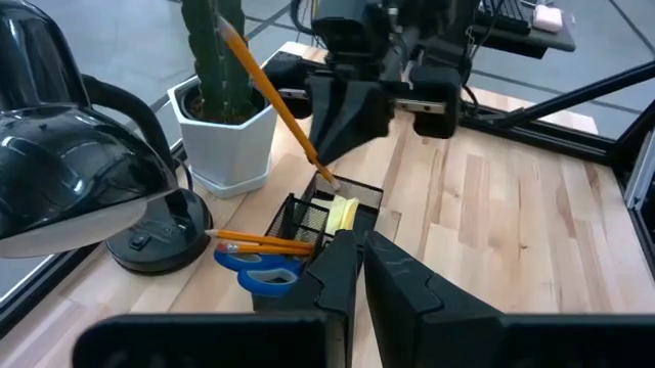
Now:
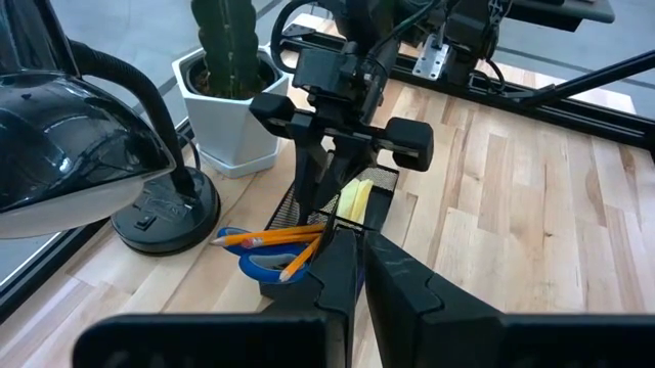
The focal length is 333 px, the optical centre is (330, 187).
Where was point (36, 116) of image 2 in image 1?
[52, 143]
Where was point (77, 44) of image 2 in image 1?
[88, 78]
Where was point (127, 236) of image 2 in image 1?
[122, 256]
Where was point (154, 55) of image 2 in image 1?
[143, 79]
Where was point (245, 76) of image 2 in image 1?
[237, 102]
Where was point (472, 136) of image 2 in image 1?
[451, 156]
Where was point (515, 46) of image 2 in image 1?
[491, 70]
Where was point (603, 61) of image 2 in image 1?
[571, 84]
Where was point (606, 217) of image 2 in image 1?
[575, 229]
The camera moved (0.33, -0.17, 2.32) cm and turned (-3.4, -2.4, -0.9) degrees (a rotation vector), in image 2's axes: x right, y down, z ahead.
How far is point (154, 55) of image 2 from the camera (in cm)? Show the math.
In image 1: (143, 79)
Lens distortion: small
Corrected for the turn = (143, 79) rotated by (3.4, 2.4, 0.9) degrees = (159, 57)
Disparity in x = 159 - 154 = 5 px, too small to triangulate
Depth ≈ 208.6 cm
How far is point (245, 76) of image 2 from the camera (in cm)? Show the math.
In image 1: (237, 102)
Lens distortion: small
Corrected for the turn = (237, 102) rotated by (3.4, 2.4, 0.9) degrees = (252, 80)
Disparity in x = 252 - 245 = 7 px, too small to triangulate
Depth ≈ 39.5 cm
